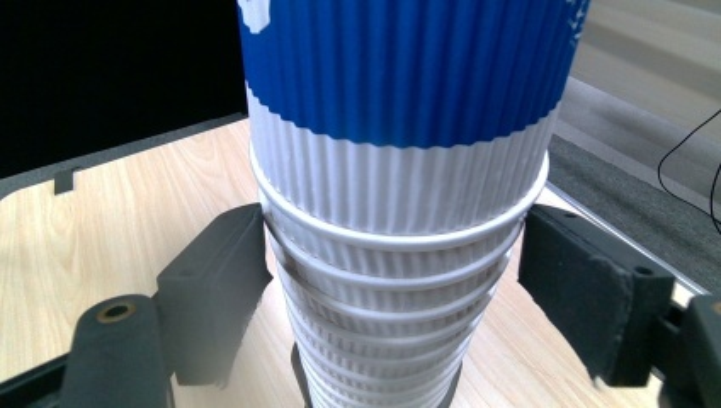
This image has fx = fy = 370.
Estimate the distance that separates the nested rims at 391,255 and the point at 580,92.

About 183.4 cm apart.

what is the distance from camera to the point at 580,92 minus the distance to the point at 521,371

It's 125.5 cm farther away.

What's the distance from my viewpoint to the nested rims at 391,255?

I'd say 6.8 cm.

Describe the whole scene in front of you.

A tall stack of ribbed cups stands upright between two dark gripper jaws, with the top cup showing a wide blue band above white. Beneath it is a light wood-grain surface. The background includes a black area at the upper left, grey carpet-like flooring and a thin black cable on the right.

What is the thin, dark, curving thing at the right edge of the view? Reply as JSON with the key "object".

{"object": "cable"}

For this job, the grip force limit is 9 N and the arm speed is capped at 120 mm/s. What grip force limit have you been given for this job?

The grip force limit is 9 N.

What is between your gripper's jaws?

A stack of ribbed cups

